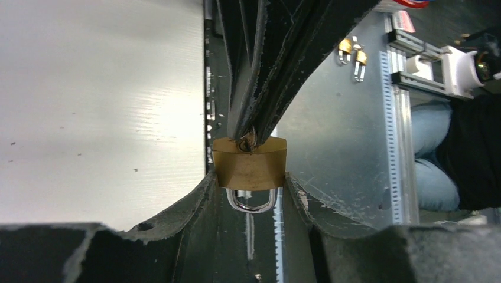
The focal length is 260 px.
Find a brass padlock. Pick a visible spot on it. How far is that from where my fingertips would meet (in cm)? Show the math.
Where the fingertips would meet: pixel (250, 174), depth ≈ 14.9 cm
Brass padlock: pixel (360, 59), depth ≈ 58.4 cm
Ahead = object depth - fingertip depth = 58.4 - 14.9 = 43.5 cm
Right of the fingertips ≈ 24.6 cm
Down from the fingertips ≈ -21.0 cm
Total distance = √(ahead² + right² + down²) = √(43.5² + 24.6² + (-21.0)²) = 54.2 cm
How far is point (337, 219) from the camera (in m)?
0.080
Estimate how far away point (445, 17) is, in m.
2.446
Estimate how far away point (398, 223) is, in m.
0.619
